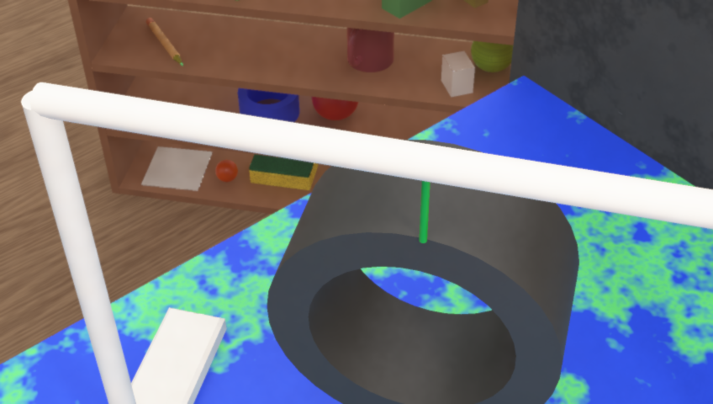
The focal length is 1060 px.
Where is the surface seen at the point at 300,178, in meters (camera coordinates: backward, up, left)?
(-1.920, 0.043, 0.101)

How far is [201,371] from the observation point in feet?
1.669

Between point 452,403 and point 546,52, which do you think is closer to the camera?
point 452,403

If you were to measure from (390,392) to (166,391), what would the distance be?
137 millimetres

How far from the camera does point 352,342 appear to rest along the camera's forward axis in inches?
16.28

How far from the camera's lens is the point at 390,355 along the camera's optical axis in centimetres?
41.9

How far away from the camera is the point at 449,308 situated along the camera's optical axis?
21.60 inches

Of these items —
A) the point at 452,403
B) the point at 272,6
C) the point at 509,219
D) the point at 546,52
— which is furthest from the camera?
the point at 272,6

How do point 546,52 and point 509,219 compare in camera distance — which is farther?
point 546,52

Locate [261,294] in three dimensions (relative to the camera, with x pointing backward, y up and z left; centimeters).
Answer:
(-55.7, -4.8, 5.0)

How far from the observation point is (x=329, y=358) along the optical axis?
1.315ft

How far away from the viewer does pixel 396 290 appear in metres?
0.558

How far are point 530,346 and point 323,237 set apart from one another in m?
0.080

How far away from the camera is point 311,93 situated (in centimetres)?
170.7

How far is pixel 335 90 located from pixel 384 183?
1346mm

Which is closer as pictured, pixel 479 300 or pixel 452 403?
pixel 452 403

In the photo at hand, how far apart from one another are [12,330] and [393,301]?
1.424m

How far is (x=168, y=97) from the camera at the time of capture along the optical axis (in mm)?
1915

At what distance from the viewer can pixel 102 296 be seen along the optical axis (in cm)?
40.5

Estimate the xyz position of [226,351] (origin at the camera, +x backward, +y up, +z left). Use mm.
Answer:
(-530, -75, 65)

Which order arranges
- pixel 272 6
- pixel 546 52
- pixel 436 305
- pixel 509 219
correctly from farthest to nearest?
pixel 272 6 → pixel 546 52 → pixel 436 305 → pixel 509 219

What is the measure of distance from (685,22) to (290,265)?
0.302 metres

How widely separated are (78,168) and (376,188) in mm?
1734
